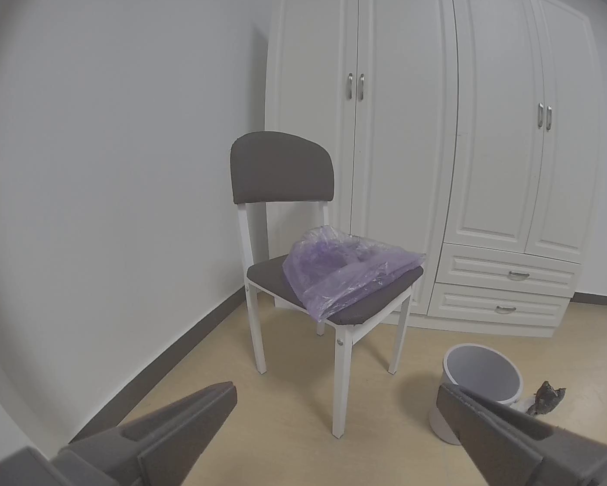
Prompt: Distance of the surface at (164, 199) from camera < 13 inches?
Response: No

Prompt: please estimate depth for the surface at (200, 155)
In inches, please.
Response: 36.6 inches

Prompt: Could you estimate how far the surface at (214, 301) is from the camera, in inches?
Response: 41.5 inches

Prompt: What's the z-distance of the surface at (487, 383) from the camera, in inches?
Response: 17.6 inches

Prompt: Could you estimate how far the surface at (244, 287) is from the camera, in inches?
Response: 50.8 inches

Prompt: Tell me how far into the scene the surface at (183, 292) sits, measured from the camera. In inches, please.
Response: 34.5 inches

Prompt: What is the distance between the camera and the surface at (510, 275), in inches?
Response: 29.1 inches

